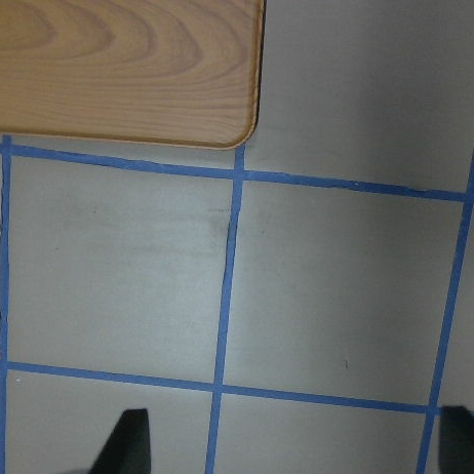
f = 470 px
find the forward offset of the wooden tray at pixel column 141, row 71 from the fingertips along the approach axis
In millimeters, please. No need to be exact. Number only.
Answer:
337
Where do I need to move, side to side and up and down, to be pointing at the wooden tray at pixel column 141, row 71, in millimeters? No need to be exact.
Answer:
left by 126, up by 200
